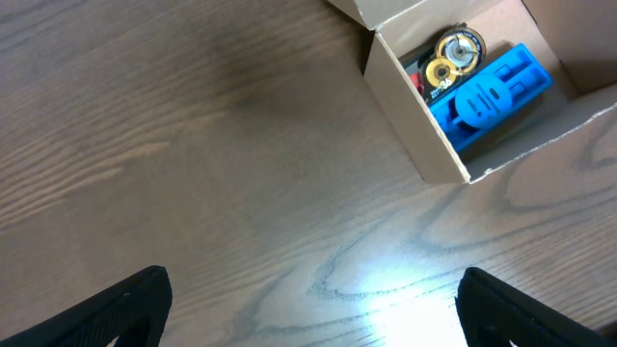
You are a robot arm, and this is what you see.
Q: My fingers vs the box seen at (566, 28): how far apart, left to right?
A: right by 25 centimeters
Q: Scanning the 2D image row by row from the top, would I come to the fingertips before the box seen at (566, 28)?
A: no
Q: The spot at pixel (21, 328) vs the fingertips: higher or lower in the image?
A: lower
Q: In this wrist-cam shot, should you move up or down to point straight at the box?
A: up
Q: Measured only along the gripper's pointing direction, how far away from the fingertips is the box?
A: 26 centimeters
